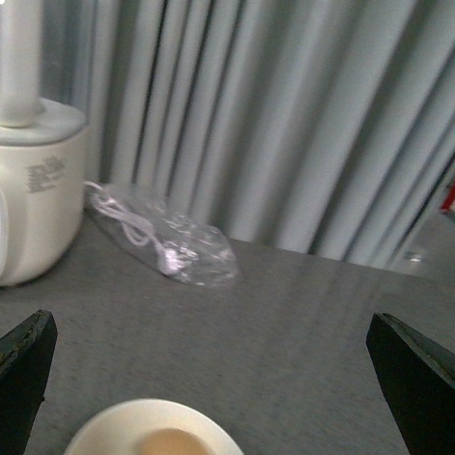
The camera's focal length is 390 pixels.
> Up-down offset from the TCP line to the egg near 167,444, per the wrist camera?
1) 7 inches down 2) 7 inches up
1
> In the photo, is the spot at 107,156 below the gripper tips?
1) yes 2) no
2
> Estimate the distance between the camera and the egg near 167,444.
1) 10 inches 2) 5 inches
1
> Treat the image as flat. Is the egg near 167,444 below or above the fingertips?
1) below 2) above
1
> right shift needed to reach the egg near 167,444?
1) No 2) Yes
1
